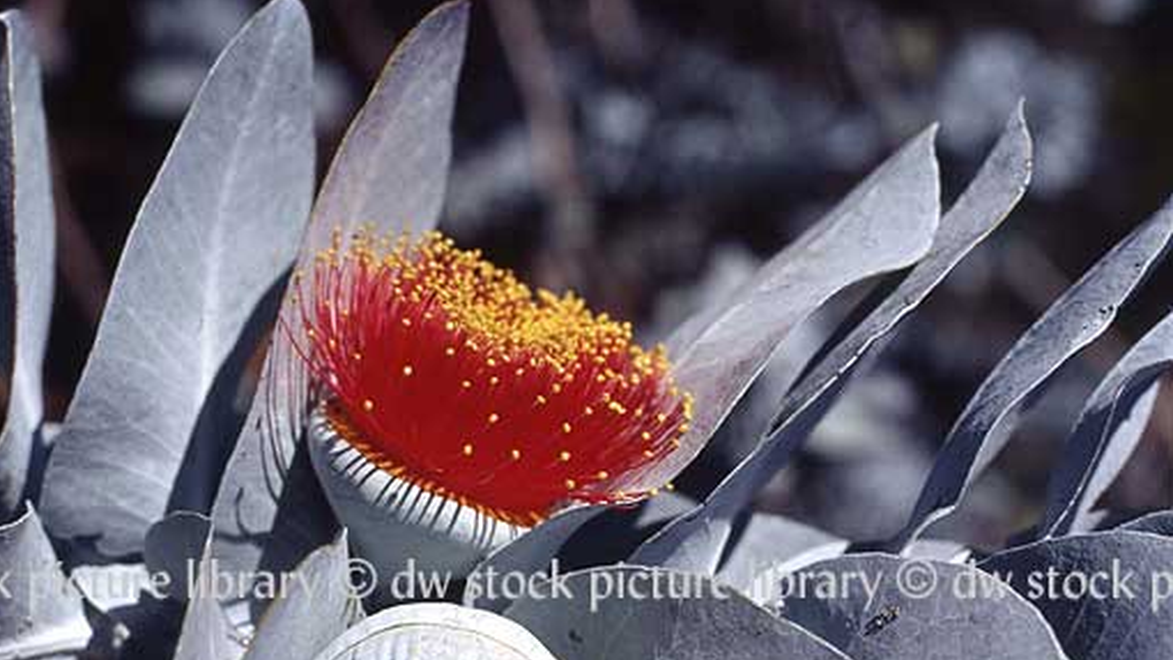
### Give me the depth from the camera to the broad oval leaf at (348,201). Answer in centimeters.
I'd say 37.8 centimeters.

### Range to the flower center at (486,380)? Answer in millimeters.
Around 368 millimeters.

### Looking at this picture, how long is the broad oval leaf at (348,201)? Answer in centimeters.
My estimate is 9.3 centimeters.

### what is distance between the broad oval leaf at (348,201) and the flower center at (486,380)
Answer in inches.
They're about 1.5 inches apart.

